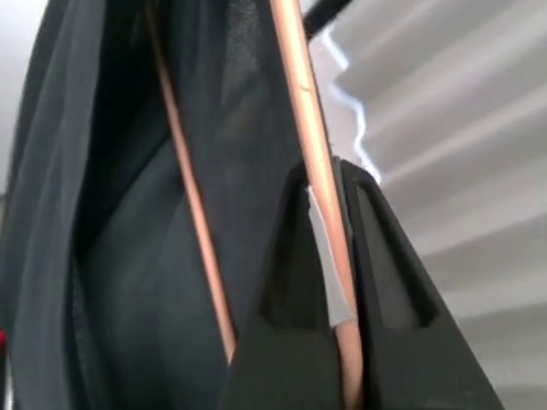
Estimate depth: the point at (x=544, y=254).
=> Roughly 112.8 cm.
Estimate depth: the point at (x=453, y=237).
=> Roughly 134.1 cm.
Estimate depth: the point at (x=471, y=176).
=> Roughly 127.4 cm.
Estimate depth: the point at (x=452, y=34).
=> Roughly 129.5 cm.
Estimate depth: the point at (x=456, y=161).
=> Roughly 130.2 cm.
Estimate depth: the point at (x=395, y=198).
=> Roughly 149.4 cm.
